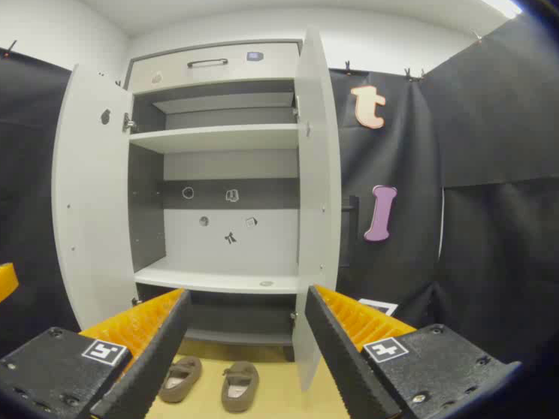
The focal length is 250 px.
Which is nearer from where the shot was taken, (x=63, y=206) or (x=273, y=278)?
(x=63, y=206)

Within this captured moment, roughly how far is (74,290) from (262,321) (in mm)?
568

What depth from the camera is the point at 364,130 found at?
1.08m

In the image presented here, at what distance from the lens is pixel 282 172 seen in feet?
2.77

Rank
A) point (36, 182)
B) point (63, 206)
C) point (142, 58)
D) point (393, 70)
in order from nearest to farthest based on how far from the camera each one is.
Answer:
1. point (63, 206)
2. point (142, 58)
3. point (36, 182)
4. point (393, 70)

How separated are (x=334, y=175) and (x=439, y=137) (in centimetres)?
113.1

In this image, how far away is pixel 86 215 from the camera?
1.243ft

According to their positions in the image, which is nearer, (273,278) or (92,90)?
(92,90)

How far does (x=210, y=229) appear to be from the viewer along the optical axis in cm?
85.0

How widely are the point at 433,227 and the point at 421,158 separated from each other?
0.41 metres

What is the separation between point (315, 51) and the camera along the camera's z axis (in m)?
0.30

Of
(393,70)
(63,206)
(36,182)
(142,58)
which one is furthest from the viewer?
(393,70)

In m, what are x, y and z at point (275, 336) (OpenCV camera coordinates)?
(0.004, 0.424, 0.614)

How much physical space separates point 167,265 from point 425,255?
123.9cm

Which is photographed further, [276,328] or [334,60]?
[334,60]

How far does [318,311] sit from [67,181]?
0.47m

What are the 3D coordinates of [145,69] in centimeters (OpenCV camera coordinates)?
(-36.4, -45.4, 48.8)

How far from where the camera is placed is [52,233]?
631mm

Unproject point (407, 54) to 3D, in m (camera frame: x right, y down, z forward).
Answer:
(0.867, -1.054, 1.030)

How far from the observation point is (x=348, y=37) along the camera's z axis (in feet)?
3.45

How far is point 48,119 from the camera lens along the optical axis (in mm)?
568

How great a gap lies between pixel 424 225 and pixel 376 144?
540 mm

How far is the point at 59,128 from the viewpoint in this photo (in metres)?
0.28
